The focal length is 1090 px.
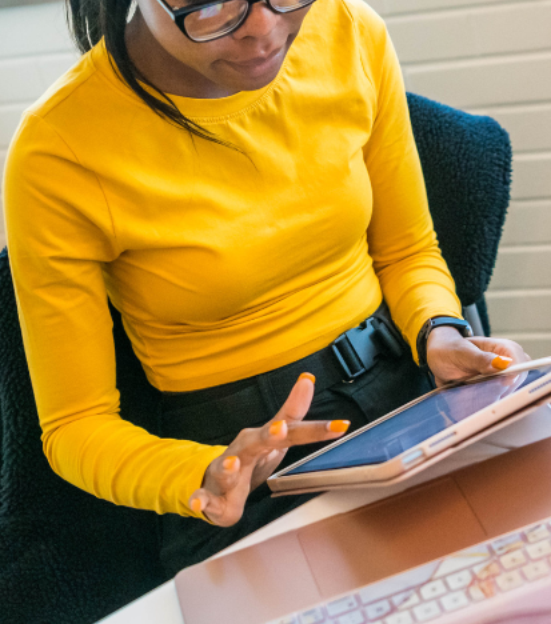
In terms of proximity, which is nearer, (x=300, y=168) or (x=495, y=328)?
(x=300, y=168)

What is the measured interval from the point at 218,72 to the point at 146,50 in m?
0.13

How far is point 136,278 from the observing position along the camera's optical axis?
1.17m

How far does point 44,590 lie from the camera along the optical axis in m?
1.21

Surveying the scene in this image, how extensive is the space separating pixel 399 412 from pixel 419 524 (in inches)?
5.7

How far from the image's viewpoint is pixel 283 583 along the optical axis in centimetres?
83

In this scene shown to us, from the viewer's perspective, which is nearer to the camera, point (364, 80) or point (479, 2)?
point (364, 80)

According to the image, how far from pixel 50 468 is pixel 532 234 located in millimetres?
966

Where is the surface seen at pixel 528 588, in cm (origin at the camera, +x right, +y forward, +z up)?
(14, 61, -15)

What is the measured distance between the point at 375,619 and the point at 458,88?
113 cm

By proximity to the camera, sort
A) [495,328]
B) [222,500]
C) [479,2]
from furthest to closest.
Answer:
1. [495,328]
2. [479,2]
3. [222,500]

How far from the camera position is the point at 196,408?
48.4 inches

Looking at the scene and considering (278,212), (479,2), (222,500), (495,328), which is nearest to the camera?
(222,500)

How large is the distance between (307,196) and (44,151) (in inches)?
11.2

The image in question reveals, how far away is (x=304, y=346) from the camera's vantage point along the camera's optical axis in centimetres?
123

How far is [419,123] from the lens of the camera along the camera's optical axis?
1.37 metres

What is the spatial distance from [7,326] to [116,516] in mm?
255

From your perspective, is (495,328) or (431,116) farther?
(495,328)

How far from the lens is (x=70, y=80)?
1.12m

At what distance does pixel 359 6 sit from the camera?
4.15ft

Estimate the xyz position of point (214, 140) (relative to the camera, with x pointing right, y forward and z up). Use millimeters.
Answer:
(-65, 1149, 182)

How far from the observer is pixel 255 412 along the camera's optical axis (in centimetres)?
122

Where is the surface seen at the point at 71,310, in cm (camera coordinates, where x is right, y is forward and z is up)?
(-21, 112, 0)
